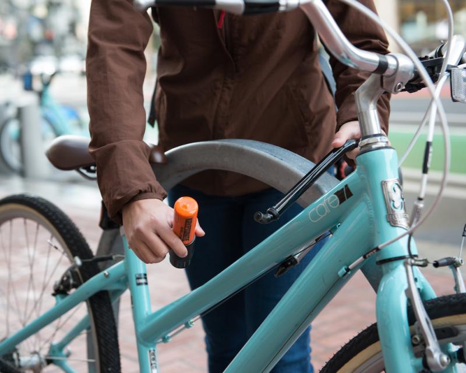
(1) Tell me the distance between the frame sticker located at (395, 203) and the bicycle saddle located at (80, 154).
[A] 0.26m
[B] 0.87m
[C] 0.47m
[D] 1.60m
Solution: [B] 0.87m
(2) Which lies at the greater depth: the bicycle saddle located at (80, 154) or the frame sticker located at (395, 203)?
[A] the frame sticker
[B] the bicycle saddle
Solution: [B] the bicycle saddle
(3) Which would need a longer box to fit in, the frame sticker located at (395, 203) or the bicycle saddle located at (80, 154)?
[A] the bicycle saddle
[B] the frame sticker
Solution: [A] the bicycle saddle
